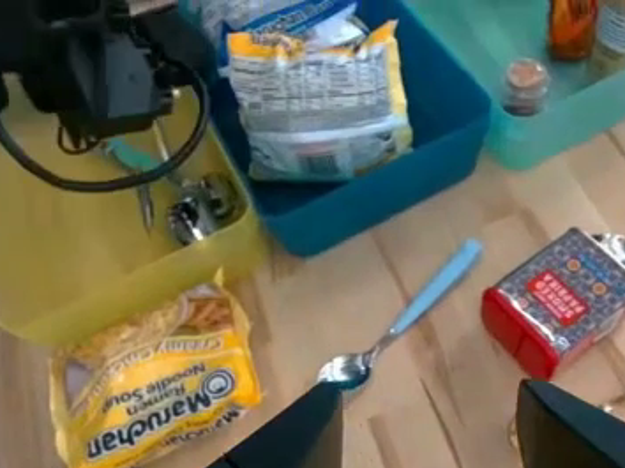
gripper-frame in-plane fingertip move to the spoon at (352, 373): Left by 36 mm, down by 117 mm.
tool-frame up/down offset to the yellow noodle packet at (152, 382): Down by 113 mm.
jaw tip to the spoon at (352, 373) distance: 279 mm.
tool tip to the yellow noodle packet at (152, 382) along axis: 229 mm.
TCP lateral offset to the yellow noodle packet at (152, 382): Left by 161 mm.
